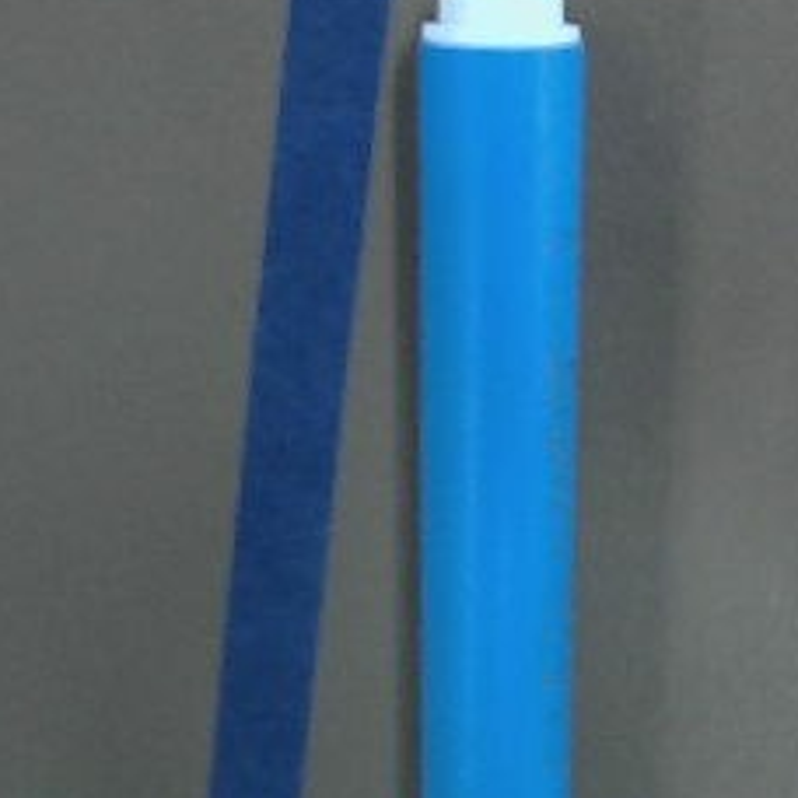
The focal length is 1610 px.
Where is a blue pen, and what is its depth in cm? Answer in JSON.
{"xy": [498, 54], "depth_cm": 15.1}
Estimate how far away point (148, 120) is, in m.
0.165
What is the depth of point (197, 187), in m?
0.166
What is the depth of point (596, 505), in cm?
17.2
